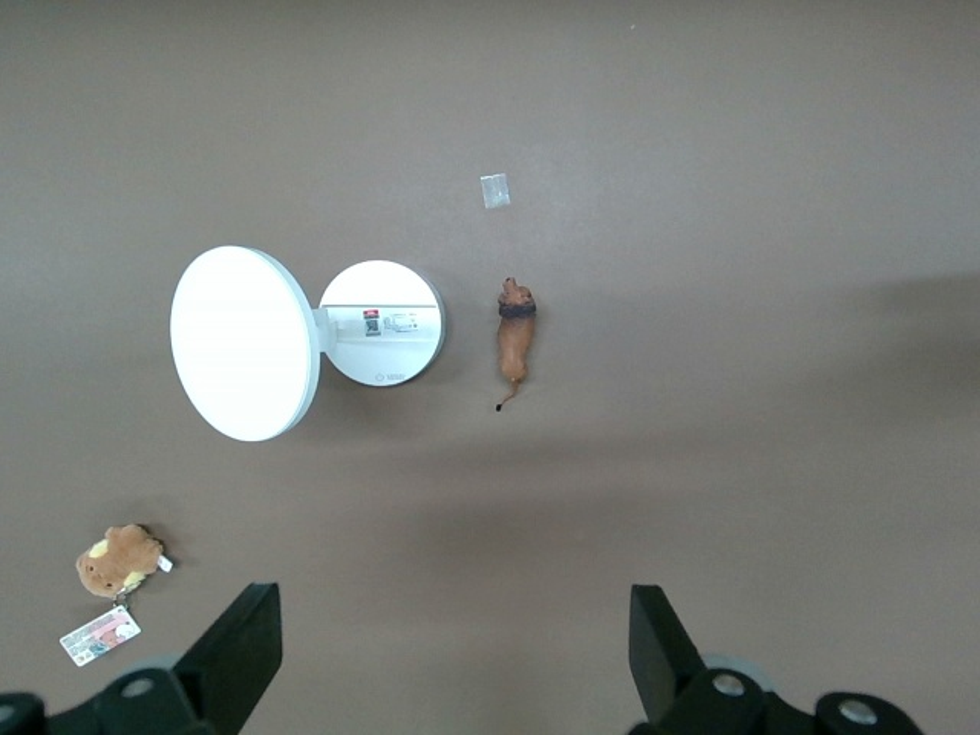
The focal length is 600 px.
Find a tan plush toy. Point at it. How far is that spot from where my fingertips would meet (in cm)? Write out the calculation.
Where the fingertips would meet: pixel (457, 598), depth ≈ 16.4 cm
Tan plush toy: pixel (114, 567), depth ≈ 60.0 cm
Forward = object depth - fingertip depth = 60.0 - 16.4 = 43.6 cm
Right of the fingertips ≈ -37.8 cm
Down from the fingertips ≈ 13.5 cm
Straight-line distance = sqrt(forward^2 + right^2 + down^2) = sqrt(43.6^2 + (-37.8)^2 + 13.5^2) = 59.3 cm
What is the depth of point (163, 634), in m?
0.641
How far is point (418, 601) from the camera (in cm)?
61.8
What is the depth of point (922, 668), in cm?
59.7
